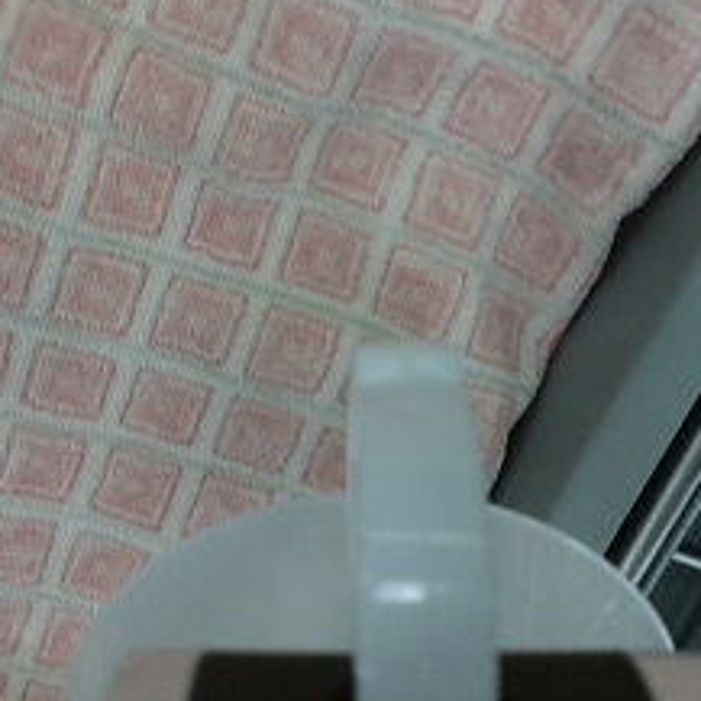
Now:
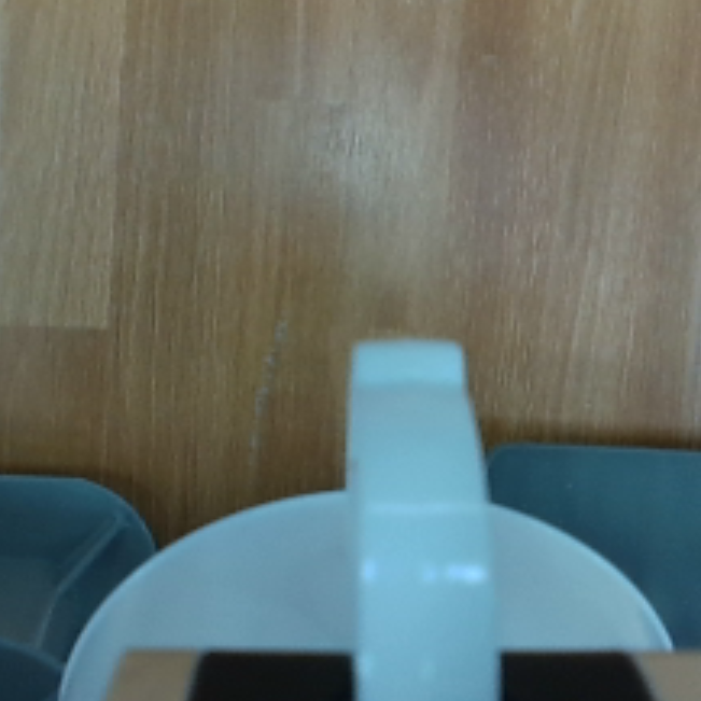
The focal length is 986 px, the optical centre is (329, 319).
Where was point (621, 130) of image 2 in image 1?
out of view
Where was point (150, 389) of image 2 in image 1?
out of view
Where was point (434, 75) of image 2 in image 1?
out of view
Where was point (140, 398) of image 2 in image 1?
out of view
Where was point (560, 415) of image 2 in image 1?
out of view
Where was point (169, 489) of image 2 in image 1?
out of view
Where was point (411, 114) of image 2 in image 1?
out of view
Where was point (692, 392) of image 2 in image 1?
out of view
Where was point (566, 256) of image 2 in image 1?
out of view
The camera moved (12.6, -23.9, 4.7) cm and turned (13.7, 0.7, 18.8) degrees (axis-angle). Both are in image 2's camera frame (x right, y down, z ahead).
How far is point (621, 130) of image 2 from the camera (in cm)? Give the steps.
Same point in image 1: out of view, so can't triangulate
Depth: about 25.0 cm
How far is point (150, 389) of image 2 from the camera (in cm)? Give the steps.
Same point in image 1: out of view, so can't triangulate
Depth: about 24.2 cm
